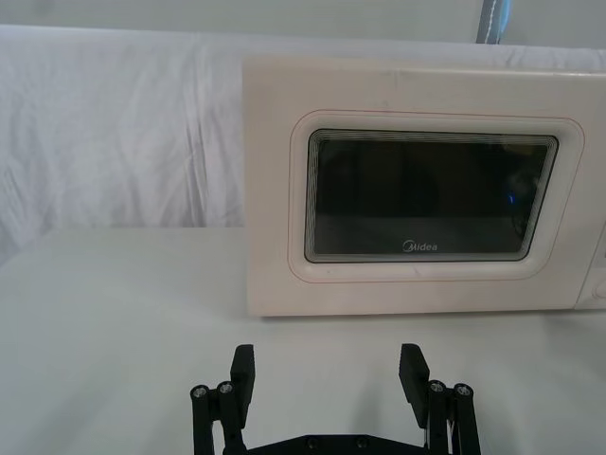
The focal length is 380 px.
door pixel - 421,204
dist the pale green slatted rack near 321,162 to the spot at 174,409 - No pale green slatted rack in this image
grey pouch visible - Nope
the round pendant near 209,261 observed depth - Not in the image
